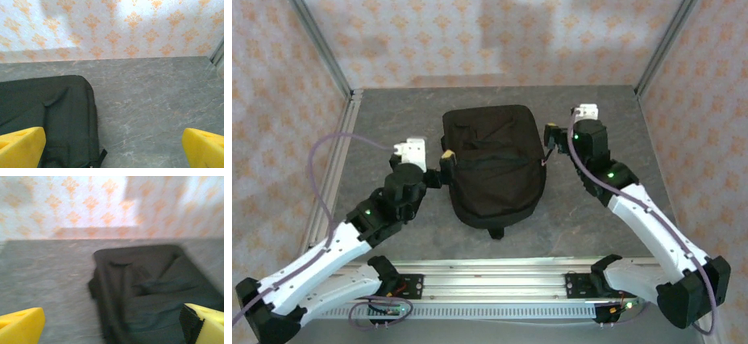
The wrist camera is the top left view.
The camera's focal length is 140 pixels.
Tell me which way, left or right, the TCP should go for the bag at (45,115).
Left.
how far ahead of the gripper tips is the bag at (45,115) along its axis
About 15.8 centimeters.
